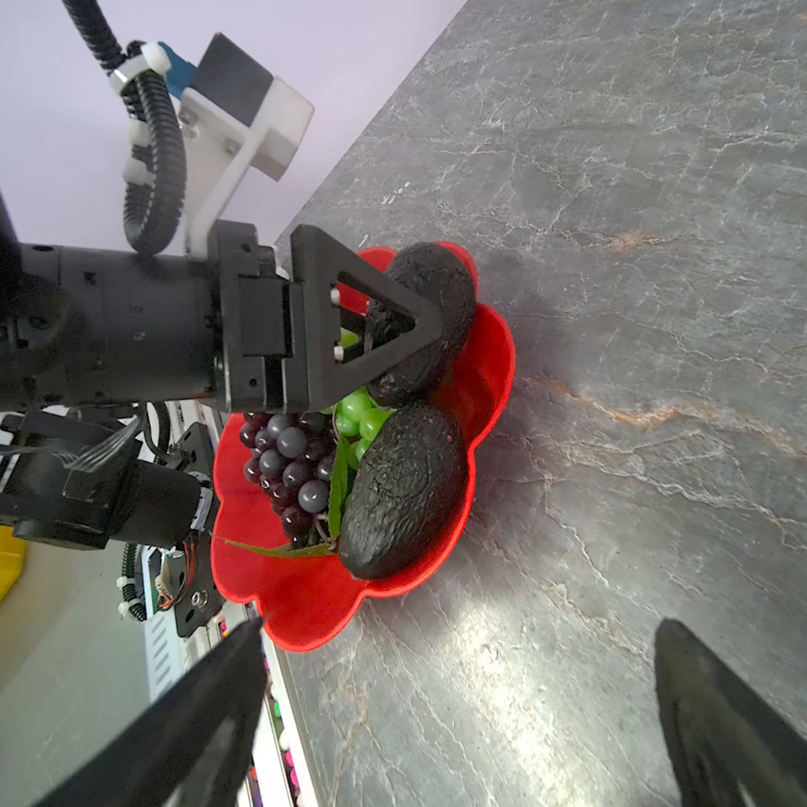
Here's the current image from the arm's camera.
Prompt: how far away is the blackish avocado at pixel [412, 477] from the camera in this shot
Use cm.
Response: ~22.0 centimetres

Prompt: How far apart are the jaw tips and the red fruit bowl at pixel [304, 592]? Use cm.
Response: ~21.4 centimetres

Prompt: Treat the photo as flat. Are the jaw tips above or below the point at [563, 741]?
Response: Above

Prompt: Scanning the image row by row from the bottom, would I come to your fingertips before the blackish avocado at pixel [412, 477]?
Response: Yes

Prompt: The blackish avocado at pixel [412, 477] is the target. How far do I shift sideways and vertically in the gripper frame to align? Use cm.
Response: Left 1.9 centimetres; down 4.8 centimetres

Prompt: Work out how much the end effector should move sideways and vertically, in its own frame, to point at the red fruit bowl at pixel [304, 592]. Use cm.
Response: Left 9.0 centimetres; down 14.1 centimetres

